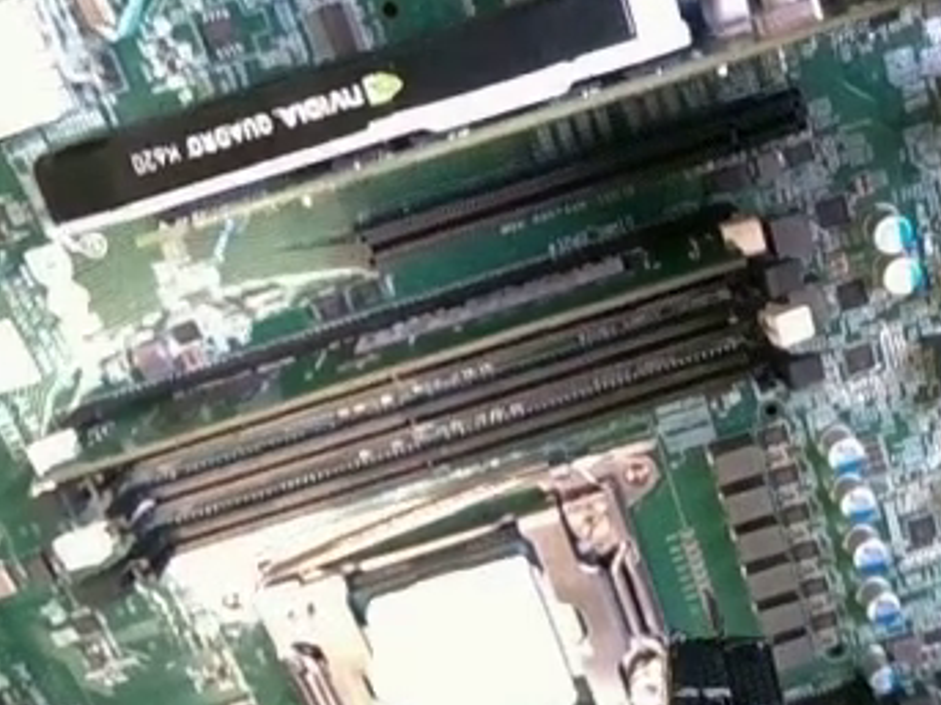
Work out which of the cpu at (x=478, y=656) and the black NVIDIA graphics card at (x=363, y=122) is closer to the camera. The black NVIDIA graphics card is in front.
